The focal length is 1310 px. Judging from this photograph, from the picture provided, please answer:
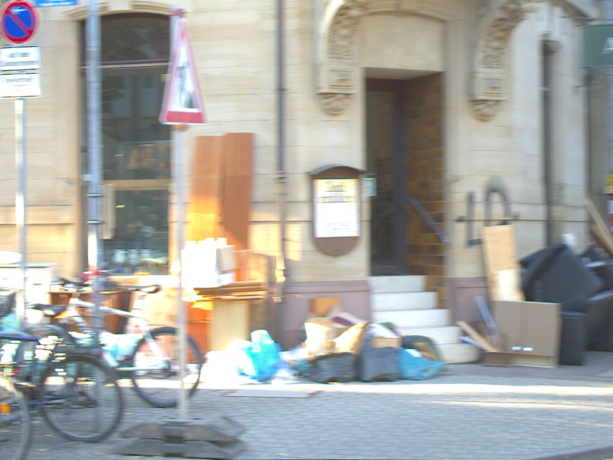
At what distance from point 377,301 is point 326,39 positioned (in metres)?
2.85

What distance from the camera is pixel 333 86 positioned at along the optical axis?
13.9 meters

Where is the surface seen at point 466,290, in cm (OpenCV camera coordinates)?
(180, 68, 1477)

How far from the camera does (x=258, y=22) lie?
14083 millimetres

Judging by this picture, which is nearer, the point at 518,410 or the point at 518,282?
the point at 518,410

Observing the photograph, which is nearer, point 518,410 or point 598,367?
point 518,410

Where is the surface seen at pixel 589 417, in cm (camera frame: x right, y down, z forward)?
(231, 152, 1070)

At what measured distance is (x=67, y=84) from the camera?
14.6 m

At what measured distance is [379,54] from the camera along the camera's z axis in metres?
14.5

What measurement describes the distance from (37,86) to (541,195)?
6.62 metres

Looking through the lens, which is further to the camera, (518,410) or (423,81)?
(423,81)

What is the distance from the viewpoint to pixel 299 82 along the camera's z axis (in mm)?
13962

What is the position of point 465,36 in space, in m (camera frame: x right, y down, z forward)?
(1.80, -2.17, 14.84)

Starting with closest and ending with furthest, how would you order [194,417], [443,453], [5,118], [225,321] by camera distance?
[443,453] → [194,417] → [225,321] → [5,118]

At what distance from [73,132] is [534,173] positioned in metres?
5.37

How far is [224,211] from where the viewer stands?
46.0ft

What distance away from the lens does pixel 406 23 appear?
14631mm

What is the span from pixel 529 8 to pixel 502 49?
0.70 m

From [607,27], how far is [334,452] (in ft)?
39.8

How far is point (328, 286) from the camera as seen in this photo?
14031 mm

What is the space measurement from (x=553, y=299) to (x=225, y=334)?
390cm

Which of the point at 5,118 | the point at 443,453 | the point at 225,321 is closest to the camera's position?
the point at 443,453

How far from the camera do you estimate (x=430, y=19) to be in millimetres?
14790
